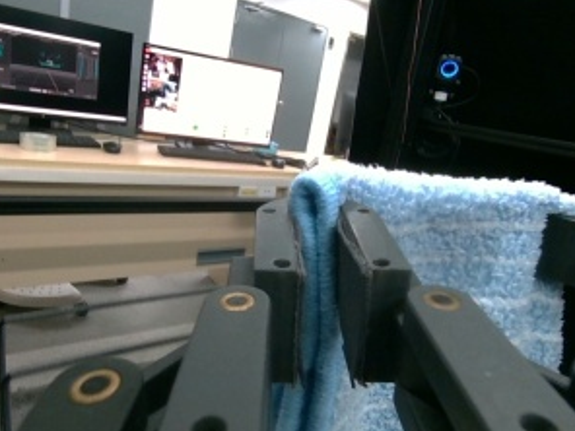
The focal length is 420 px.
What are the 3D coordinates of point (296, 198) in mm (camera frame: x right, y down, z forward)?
(2, -4, 100)

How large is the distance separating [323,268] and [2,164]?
1.287m

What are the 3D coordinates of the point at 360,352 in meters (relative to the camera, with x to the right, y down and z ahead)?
(0.013, 0.025, 0.078)

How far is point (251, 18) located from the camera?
414.2cm

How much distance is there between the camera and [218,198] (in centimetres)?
120.5

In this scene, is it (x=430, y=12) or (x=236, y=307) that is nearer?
(x=236, y=307)

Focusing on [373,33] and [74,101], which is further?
[74,101]

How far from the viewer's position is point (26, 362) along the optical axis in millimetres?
1403

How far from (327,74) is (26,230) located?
4227 millimetres

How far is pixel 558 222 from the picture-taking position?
0.153 metres

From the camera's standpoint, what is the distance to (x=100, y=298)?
6.045ft

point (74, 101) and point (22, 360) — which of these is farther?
point (74, 101)

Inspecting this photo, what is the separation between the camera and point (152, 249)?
4.895 ft

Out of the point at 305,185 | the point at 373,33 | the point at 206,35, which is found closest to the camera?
the point at 305,185

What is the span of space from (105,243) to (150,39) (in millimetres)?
994

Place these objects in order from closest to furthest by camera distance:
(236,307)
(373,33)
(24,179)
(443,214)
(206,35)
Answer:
(236,307), (443,214), (24,179), (373,33), (206,35)

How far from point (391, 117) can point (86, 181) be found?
1.025 meters

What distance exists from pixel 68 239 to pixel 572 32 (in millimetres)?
1593

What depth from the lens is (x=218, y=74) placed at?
172.3cm

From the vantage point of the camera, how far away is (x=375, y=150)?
1.516 metres

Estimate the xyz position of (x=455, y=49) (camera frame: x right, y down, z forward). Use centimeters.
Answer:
(57.6, -57.2, 146.2)

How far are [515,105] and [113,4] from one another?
1584 millimetres

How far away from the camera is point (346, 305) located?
87 mm
